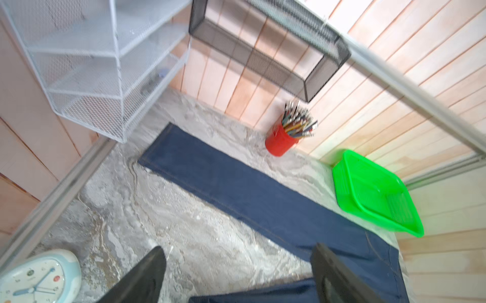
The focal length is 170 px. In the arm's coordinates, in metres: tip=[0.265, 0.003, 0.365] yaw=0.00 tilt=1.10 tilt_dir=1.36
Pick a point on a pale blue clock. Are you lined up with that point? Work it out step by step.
Pale blue clock: at (44, 280)
Spot straight below the gripper: (173, 273)
Error right in the picture ≈ -0.204 m
Error up in the picture ≈ -0.009 m
Picture right, in the arm's axes = (cos(yaw), sin(yaw)) = (cos(0.00), sin(0.00)) = (1.000, 0.000)
Picture up, in the arm's axes = (-sin(yaw), cos(yaw)) = (0.000, 1.000)
Move = error right * picture right + error up * picture up = -0.204 * (1.000, 0.000) + (-0.009) * (0.000, 1.000) = (-0.204, -0.009) m
Goal = tip + move = (0.265, 0.003) + (-0.204, -0.009) = (0.061, -0.006) m
Length of the move = sqrt((-0.204)^2 + (-0.009)^2) = 0.204 m
Lined up (within 0.02 m)? 0.204 >= 0.02, so no
